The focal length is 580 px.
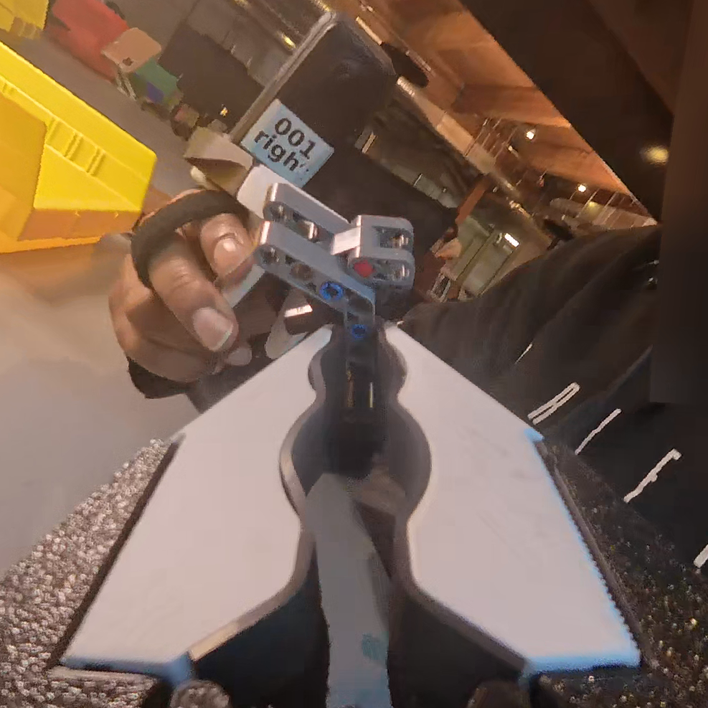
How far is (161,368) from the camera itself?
0.26 m

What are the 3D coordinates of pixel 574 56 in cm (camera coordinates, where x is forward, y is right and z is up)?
(416.6, 153.9, 207.5)

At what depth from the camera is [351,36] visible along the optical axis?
28.0 cm

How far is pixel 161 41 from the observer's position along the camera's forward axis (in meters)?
4.85

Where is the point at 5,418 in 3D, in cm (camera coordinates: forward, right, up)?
(26.6, -16.0, -3.0)

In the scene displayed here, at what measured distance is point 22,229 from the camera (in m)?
0.38

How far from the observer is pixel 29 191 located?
371 mm

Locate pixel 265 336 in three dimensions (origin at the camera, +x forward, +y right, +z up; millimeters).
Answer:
(284, -44, 8)

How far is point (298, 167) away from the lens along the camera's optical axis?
12.38 inches

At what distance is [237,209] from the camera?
225 millimetres

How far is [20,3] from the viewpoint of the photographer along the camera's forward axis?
85.0 cm

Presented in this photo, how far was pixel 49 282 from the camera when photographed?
42.9 centimetres
